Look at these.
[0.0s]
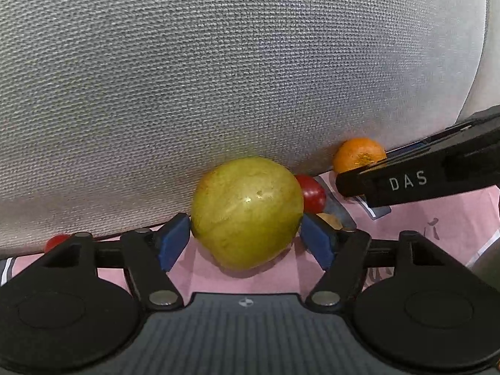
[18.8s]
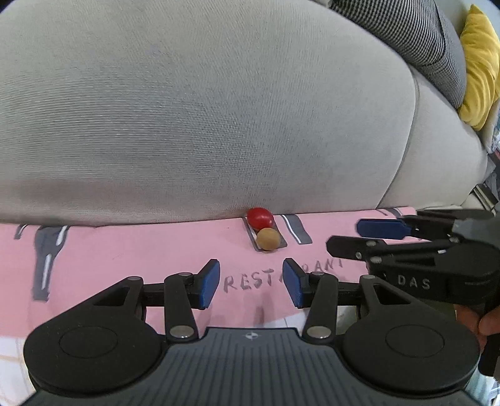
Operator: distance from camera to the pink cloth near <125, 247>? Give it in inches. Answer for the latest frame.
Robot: Its depth is about 8.9 in.
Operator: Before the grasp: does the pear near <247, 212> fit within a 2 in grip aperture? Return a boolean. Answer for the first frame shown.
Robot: False
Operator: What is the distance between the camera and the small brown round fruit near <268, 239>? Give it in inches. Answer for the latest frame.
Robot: The camera is 10.5 in from the small brown round fruit near <268, 239>.
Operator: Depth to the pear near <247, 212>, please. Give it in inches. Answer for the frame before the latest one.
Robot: Close to 5.6 in.
